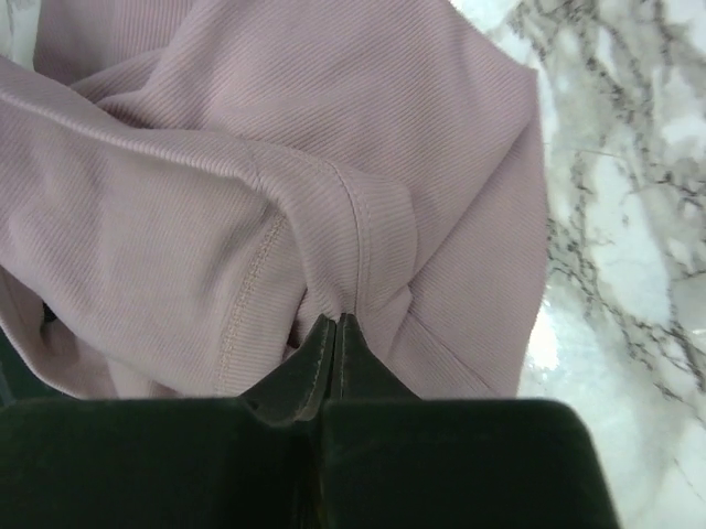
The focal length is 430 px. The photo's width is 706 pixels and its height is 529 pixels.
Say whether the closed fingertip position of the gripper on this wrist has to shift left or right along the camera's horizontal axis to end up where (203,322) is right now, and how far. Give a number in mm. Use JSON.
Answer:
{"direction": "left", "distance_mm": 49}

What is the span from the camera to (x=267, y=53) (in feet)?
0.495

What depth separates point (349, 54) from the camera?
0.504 feet

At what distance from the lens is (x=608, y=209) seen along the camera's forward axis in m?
0.176

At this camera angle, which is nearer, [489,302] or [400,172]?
[400,172]

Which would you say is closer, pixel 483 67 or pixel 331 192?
pixel 331 192

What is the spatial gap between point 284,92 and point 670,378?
0.644 ft

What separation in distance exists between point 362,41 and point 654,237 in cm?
14.0

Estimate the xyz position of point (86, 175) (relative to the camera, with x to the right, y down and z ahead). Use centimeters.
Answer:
(-9.6, -3.3, 15.3)

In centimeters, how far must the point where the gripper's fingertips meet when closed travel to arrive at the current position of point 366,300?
1.3

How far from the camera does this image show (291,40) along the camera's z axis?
0.497 ft

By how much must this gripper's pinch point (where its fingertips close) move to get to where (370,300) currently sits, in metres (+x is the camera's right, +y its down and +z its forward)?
(0.011, -0.008, 0.005)

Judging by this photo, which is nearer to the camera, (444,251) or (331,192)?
(331,192)

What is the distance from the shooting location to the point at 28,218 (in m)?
0.152

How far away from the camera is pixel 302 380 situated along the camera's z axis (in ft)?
0.289

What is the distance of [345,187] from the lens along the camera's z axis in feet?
0.460

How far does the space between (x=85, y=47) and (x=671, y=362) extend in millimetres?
278

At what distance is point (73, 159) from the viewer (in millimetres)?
151

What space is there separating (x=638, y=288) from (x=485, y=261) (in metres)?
0.065

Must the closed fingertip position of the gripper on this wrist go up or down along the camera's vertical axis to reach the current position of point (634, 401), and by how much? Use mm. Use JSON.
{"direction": "down", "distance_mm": 40}

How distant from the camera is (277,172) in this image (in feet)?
0.443

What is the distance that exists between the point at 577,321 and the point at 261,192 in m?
0.144

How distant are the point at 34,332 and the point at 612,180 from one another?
27.9cm

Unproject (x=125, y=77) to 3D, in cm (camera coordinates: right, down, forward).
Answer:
(-8.7, -7.2, 16.2)

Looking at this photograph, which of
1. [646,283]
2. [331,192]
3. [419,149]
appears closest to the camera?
[331,192]

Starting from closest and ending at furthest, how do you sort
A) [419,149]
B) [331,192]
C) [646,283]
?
[331,192] → [419,149] → [646,283]

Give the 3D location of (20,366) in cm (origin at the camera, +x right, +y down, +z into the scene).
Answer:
(-20.3, 6.0, 25.9)
